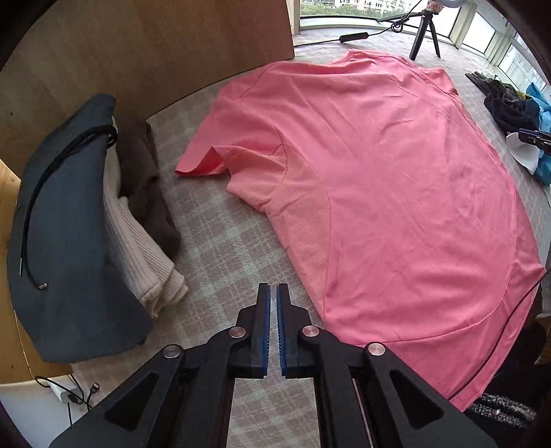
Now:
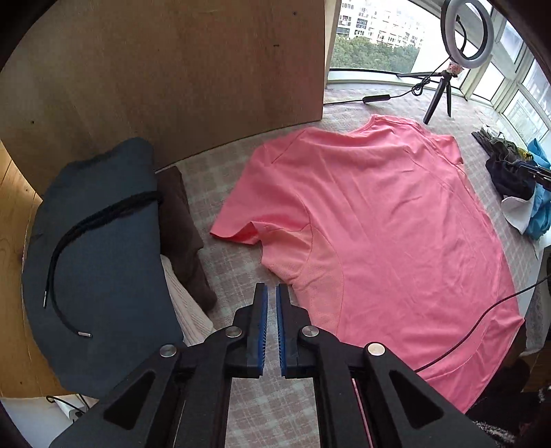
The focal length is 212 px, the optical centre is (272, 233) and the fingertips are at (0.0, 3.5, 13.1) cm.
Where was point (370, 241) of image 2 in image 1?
[357, 160]
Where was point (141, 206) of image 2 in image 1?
[87, 143]
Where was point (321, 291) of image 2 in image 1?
[301, 216]
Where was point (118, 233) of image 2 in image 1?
[67, 174]
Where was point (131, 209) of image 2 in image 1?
[78, 147]
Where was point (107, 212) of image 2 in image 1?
[57, 158]
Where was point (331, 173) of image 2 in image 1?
[305, 99]
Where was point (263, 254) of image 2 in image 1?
[230, 181]
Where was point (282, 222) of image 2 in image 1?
[251, 147]
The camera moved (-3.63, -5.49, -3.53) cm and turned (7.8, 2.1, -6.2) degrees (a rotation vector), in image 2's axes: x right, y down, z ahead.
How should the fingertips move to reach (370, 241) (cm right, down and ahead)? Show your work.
Match in image 1: (357, 160)
Lens distortion: too large to triangulate
Estimated depth ~ 27.3 cm
Right of the camera ~ 13.6 cm
Down from the camera ~ 1.1 cm
From the fingertips = (right, down, depth) - fingertips = (13.6, 1.1, 27.3) - (0.0, 3.5, 13.1) = (13.6, -2.4, 14.2) cm
Between the fingers? no
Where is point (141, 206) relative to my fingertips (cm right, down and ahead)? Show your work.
Match in image 1: (87, 143)
Lens distortion: too large to triangulate
Estimated depth ~ 16.9 cm
Right of the camera ~ -12.3 cm
Down from the camera ~ -2.4 cm
From the fingertips = (right, down, depth) - fingertips = (-12.3, -2.4, 16.9) - (0.0, 3.5, 13.1) = (-12.3, -5.9, 3.8) cm
Between the fingers? no
